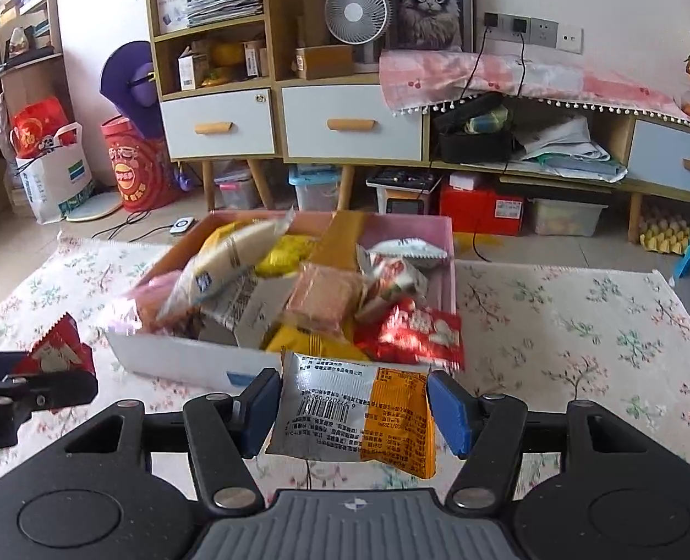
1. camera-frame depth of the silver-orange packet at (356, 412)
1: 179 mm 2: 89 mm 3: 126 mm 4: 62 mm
3
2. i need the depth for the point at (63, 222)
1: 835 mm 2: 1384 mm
2
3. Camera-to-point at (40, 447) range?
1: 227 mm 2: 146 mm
1
